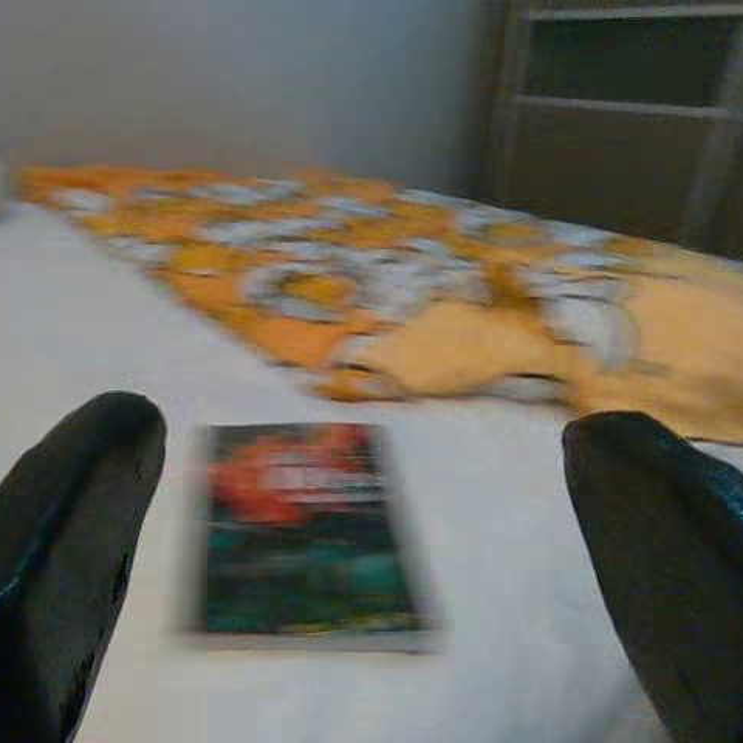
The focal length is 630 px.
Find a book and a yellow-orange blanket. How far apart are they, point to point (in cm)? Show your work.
Book: at (308, 565), depth: about 38.3 cm
Yellow-orange blanket: at (387, 290), depth: about 78.6 cm
Gap in the image plane: about 23.9 cm
Depth gap = 78.6 - 38.3 = 40.3 cm
Distance = sqrt(gap in the image plane^2 + depth gap^2) = sqrt(23.9^2 + 40.3^2) = 46.9 cm
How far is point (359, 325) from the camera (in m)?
0.68
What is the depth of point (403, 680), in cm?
33.1
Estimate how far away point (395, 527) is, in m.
0.42
